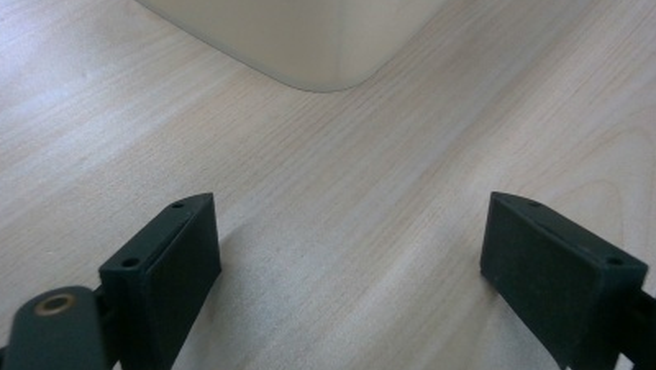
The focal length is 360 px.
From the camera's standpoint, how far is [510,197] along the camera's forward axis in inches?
3.32

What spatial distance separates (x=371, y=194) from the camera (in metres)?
0.114

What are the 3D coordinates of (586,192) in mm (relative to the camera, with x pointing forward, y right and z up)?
(117, 85, -2)

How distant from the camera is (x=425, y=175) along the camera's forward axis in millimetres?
118

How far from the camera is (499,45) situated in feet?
0.501

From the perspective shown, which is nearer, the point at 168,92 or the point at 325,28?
the point at 325,28

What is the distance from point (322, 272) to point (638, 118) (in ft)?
0.432

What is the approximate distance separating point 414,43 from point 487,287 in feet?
0.340

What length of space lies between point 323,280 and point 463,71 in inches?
4.02

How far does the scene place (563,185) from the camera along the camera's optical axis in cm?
11.8

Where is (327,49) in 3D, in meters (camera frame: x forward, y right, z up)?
(0.119, 0.000, 0.045)

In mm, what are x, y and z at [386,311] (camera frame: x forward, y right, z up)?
(96, 16, -34)

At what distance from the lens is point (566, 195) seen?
0.380 feet

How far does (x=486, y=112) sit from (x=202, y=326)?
120mm

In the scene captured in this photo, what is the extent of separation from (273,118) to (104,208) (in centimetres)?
6.3

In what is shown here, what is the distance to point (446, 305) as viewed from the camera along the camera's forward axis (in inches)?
3.83

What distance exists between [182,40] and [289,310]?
122mm

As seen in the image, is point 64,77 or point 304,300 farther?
point 64,77

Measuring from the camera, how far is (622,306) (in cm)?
6.0

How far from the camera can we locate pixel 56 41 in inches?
5.83

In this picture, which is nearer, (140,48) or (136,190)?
(136,190)
